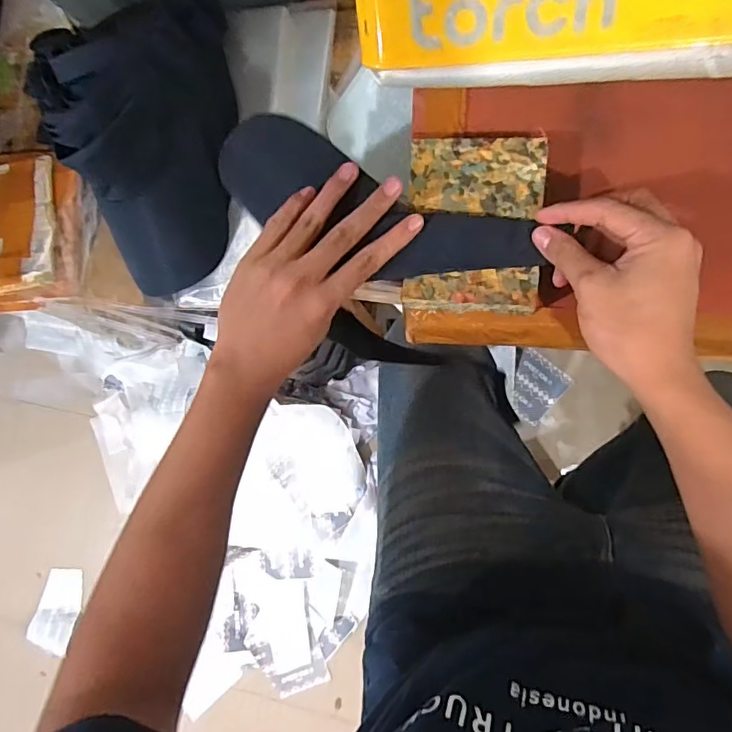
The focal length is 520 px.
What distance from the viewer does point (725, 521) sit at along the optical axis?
0.323m

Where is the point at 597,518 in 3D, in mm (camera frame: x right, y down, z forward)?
(228, 150, 500)

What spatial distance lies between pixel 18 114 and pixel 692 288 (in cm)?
82.4

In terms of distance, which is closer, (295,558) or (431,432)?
(431,432)

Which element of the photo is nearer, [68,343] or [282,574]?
[282,574]

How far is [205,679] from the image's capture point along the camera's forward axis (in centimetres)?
124.6

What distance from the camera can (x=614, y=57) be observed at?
0.613 ft

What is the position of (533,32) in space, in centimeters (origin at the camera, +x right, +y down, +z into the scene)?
(5.9, -11.7, 18.4)

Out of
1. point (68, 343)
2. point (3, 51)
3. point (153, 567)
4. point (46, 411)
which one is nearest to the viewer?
point (153, 567)

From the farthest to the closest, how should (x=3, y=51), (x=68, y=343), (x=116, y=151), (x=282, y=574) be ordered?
1. (x=68, y=343)
2. (x=282, y=574)
3. (x=3, y=51)
4. (x=116, y=151)

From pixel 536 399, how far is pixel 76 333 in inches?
47.30

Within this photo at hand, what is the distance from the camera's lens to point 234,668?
4.128 feet

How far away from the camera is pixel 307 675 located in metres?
1.257

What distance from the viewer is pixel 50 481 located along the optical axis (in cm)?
162.5

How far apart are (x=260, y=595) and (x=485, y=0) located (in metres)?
1.348

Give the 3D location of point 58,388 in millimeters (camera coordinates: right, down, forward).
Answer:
(-917, 69, 1576)

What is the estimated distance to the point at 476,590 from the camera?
44.0 cm

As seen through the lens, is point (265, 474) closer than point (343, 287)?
No

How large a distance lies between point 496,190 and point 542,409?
3.011 feet

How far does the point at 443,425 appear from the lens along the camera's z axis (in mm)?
579

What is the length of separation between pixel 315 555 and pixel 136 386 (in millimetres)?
637

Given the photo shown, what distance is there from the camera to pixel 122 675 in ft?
1.142

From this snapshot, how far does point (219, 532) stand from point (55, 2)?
0.703 m
